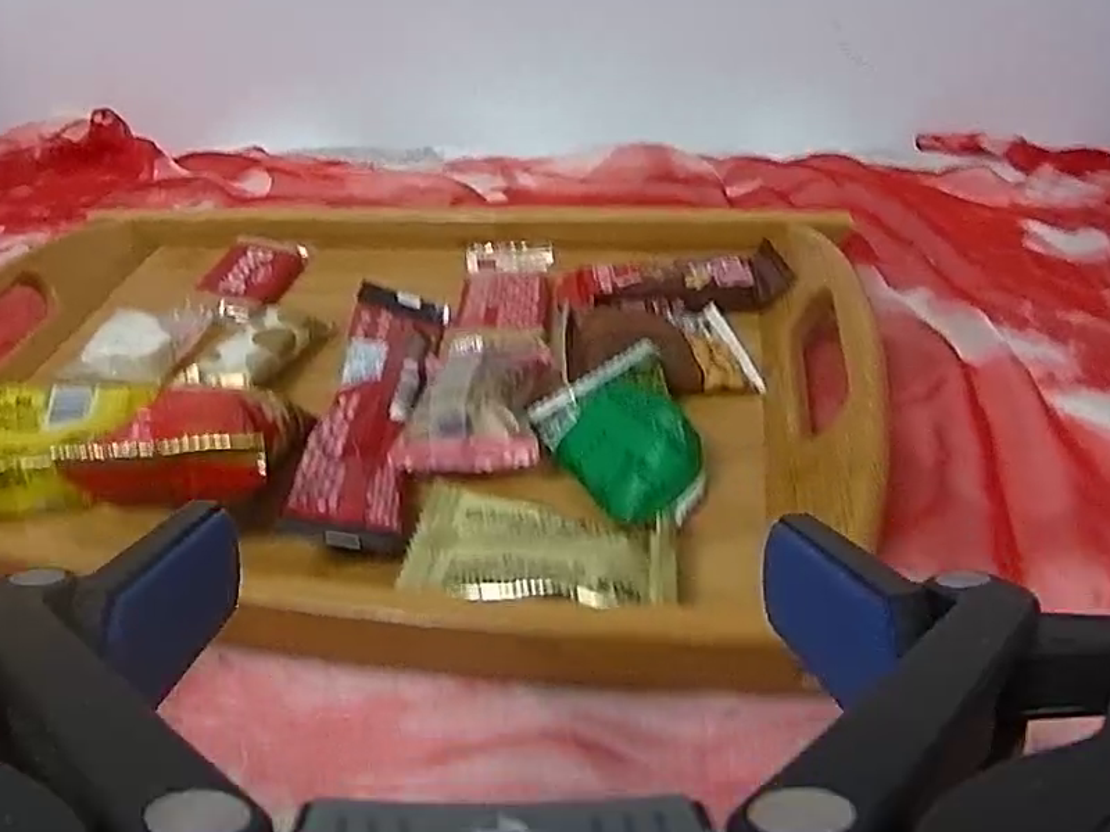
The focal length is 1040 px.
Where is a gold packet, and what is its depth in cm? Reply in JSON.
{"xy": [482, 548], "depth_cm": 28.1}
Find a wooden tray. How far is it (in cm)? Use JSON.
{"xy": [774, 461], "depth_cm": 31.7}
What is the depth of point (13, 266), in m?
0.433
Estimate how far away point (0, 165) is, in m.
0.719
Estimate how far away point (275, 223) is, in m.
0.497
